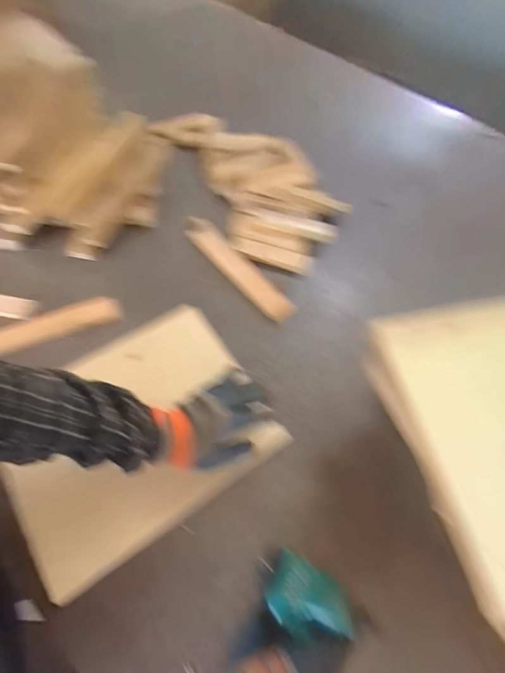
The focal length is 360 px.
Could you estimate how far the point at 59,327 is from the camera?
629mm

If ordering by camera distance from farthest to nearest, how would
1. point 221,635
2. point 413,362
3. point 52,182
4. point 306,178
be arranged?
1. point 306,178
2. point 52,182
3. point 221,635
4. point 413,362

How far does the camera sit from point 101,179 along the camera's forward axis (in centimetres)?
75.0

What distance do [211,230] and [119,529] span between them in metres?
0.567

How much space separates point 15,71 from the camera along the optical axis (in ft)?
2.573

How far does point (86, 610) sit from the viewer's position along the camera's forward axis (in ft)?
1.472

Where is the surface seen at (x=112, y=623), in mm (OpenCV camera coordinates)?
(-172, 355, 442)

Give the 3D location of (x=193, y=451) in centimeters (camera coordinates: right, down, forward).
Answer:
(-7.7, 15.1, 47.0)

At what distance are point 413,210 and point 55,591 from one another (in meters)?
0.976

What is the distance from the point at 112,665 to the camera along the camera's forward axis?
1.381 feet

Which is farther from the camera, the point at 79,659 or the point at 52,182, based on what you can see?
the point at 52,182

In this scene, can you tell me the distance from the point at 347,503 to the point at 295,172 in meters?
0.709

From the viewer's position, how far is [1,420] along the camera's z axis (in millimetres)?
345

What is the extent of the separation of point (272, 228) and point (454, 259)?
483 mm

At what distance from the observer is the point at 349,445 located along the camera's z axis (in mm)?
553

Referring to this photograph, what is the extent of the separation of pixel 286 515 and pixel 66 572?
0.971 ft

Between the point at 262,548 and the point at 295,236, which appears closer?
the point at 262,548

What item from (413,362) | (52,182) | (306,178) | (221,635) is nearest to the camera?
(413,362)

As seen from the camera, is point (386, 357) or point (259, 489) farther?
point (259, 489)

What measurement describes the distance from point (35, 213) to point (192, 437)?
1.928ft

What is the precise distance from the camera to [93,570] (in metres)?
0.465

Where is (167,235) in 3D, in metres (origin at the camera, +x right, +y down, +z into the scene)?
(-0.178, -0.211, 0.748)

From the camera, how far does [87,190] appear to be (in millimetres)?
744
